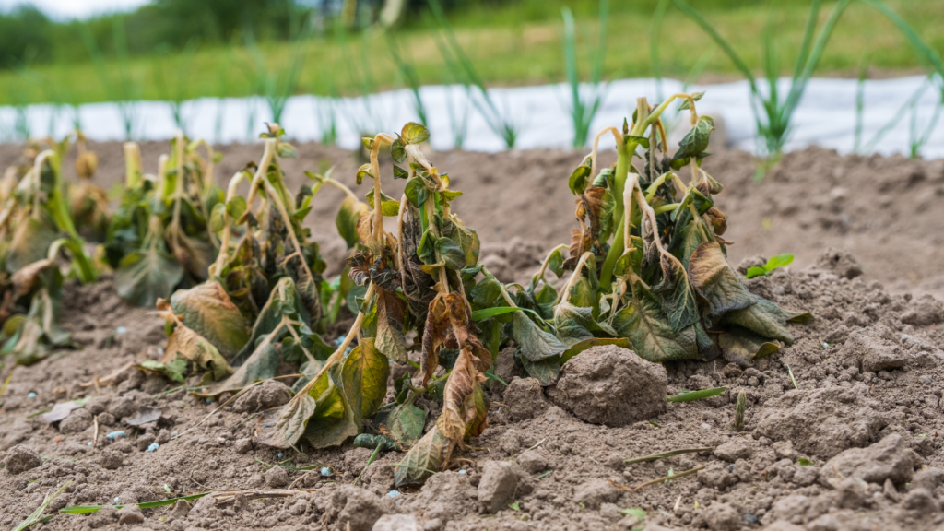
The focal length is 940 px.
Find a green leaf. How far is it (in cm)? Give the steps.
Position in the image: (654, 329)
Endpoints: (626, 303), (697, 358)
Span in pixels = √((697 - 626)² + (358 - 303)²) = 90 px
Physical span ≈ 6.6 cm
Depth = focal length × physical span / span in pixels = 940 × 6.6 / 90 = 68.9 cm
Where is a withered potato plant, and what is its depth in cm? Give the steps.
Position in the image: (252, 286)
Endpoints: (218, 395), (291, 147)
Span in pixels = √((291 - 218)² + (395 - 147)²) = 259 px
Physical span ≈ 22.1 cm
Depth = focal length × physical span / span in pixels = 940 × 22.1 / 259 = 80.2 cm
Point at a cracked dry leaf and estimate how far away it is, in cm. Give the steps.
Position in the image: (248, 371)
Endpoints: (199, 396), (277, 350)
Span in pixels = √((277 - 199)² + (396 - 350)²) = 91 px
Physical span ≈ 7.4 cm
Depth = focal length × physical span / span in pixels = 940 × 7.4 / 91 = 76.4 cm
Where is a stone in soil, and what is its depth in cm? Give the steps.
Position in the image: (610, 386)
Endpoints: (548, 387), (665, 388)
Span in pixels = √((665 - 548)² + (388 - 387)²) = 117 px
Physical span ≈ 8.1 cm
Depth = focal length × physical span / span in pixels = 940 × 8.1 / 117 = 65.1 cm
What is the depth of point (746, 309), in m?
0.693
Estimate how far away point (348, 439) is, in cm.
67.5
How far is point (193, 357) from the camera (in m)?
0.784
